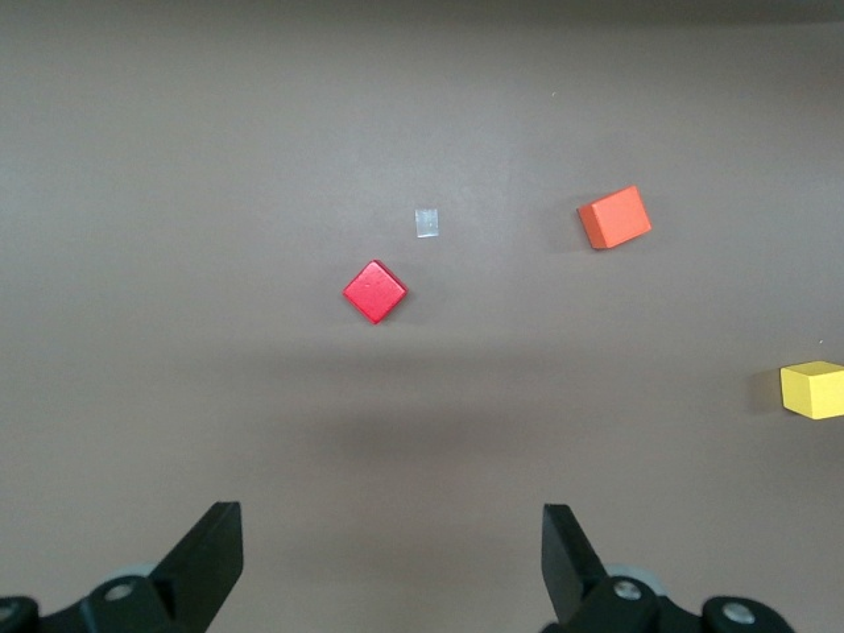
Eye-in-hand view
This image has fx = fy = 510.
Tell me if the orange cube is further right than the fingers.
=> Yes.
My fingers vs the red block at <376, 290>: how far apart, left to right, in centimetres? Roughly is fine.
=> 4 cm to the left.
Would the red block at <376, 290> remain out ahead of the end effector after it moves 80 cm forward?
=> No.
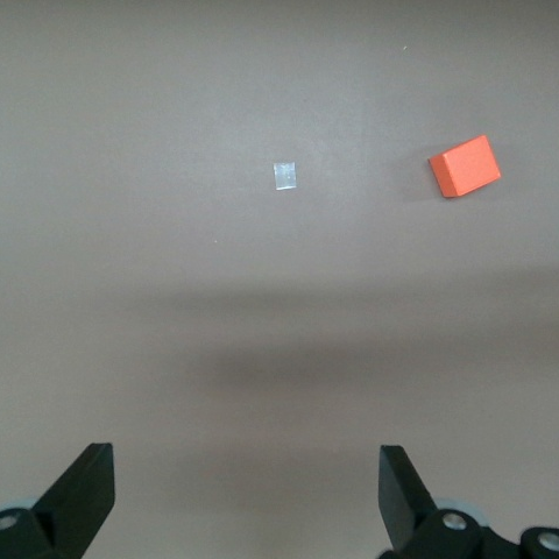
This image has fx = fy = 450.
Tell me if the orange cube is further right than the fingers.
=> Yes.
Would the orange cube remain out ahead of the end effector after it moves 50 cm forward?
=> No.
